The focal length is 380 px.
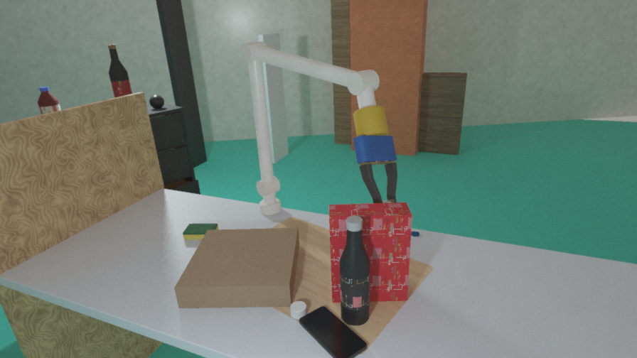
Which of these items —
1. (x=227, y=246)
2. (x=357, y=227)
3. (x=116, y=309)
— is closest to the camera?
(x=357, y=227)

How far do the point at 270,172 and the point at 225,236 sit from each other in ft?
0.90

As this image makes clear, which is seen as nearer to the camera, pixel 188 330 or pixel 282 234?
pixel 188 330

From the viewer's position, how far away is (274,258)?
927 mm

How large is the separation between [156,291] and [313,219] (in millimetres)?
496

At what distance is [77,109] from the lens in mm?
1154

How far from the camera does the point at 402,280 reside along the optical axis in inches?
32.71

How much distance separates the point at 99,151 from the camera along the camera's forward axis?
4.057ft

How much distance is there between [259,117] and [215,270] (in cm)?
47.3

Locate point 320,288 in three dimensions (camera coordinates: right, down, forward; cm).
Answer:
(0.4, 25.8, 90.3)

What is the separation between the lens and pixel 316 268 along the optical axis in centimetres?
97.6

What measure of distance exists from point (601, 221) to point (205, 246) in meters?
2.44

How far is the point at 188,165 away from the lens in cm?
193.4

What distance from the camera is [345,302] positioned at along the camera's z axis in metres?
0.78

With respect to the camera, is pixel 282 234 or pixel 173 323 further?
pixel 282 234

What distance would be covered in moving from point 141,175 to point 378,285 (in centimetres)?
99.2

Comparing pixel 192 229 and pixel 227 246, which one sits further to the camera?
pixel 192 229

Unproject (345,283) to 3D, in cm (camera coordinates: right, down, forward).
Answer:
(5.4, 20.5, 75.7)

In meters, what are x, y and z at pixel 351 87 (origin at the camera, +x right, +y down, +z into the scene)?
(0.078, -0.218, 0.913)

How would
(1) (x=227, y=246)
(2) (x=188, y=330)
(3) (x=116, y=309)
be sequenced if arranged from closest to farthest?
(2) (x=188, y=330) → (3) (x=116, y=309) → (1) (x=227, y=246)

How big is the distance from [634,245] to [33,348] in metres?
2.75

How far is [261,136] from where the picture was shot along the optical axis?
1.17m

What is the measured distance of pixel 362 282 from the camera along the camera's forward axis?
29.60 inches
